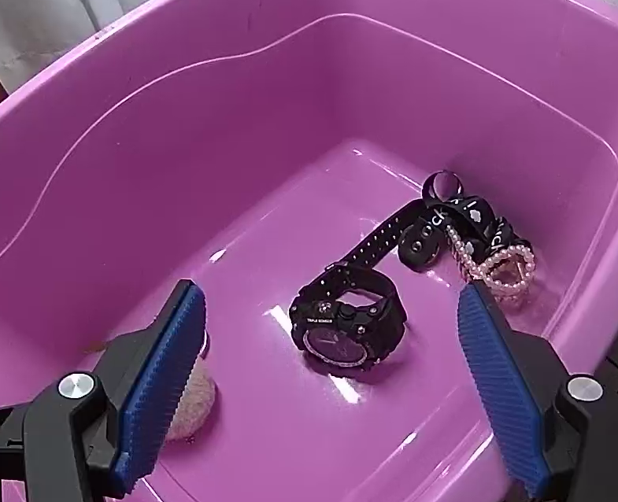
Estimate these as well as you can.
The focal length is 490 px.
relative depth the black printed strap at (440, 225) wrt the black watch at (349, 323):
58 millimeters
camera range to pixel (494, 193):
309 millimeters
depth at the pink plastic tub at (78, 146):
239 millimeters
pixel (190, 90) distance from the black printed strap at (440, 225):
184 millimeters
camera range to the puff at (200, 398):
273 millimeters
nearer item, pixel (309, 51) vs pixel (190, 90):
Pixel (190, 90)
farther target (pixel (69, 86), pixel (542, 354)):
Pixel (69, 86)
camera proximity pixel (36, 258) vs pixel (541, 18):
Pixel (541, 18)
